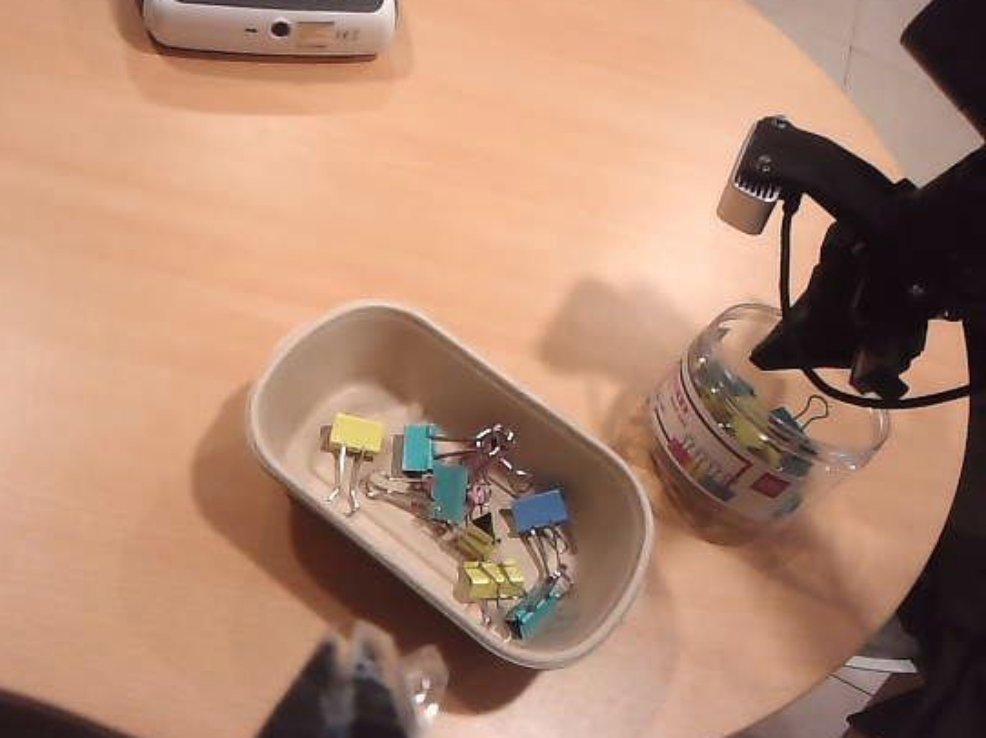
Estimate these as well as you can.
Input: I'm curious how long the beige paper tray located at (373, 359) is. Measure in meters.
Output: 0.19
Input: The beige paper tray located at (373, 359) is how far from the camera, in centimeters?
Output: 42
